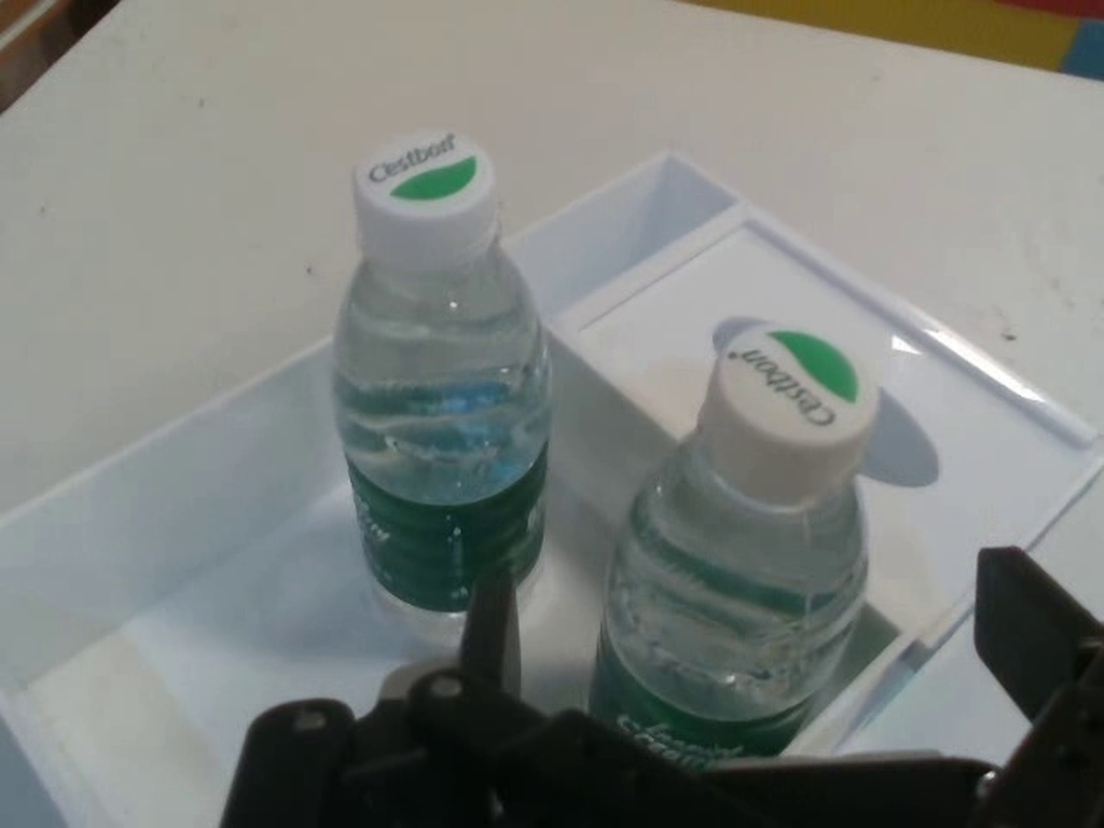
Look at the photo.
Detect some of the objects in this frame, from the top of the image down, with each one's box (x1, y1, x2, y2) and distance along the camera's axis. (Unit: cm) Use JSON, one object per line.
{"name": "clear plastic water bottle", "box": [333, 133, 550, 640], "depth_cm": 26.0}
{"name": "white plastic tray", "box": [0, 157, 1101, 828], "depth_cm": 37.3}
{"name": "clear plastic water bottle", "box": [590, 326, 878, 769], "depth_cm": 22.3}

